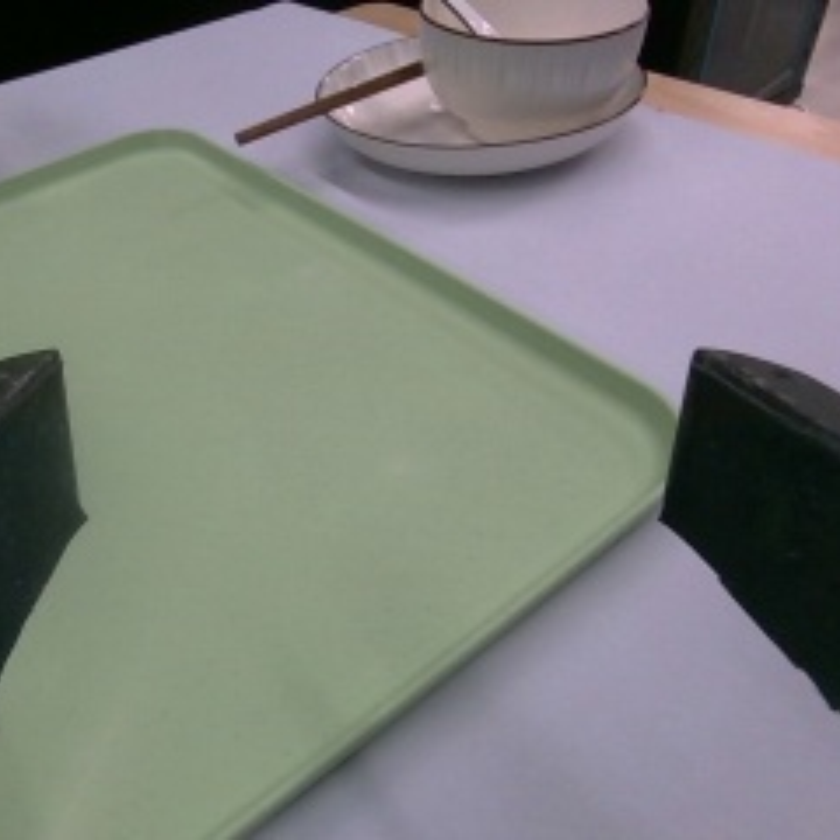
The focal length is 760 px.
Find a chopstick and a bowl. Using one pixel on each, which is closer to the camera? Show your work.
Chopstick: pixel (411, 71), depth ≈ 43.6 cm
Bowl: pixel (526, 78), depth ≈ 36.4 cm
Compare the depths: 36.4 < 43.6
Answer: bowl
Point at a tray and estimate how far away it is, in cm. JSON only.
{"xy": [365, 460], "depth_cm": 25.7}
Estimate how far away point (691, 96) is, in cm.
47.6
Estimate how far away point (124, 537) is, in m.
0.243
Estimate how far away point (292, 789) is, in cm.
17.4
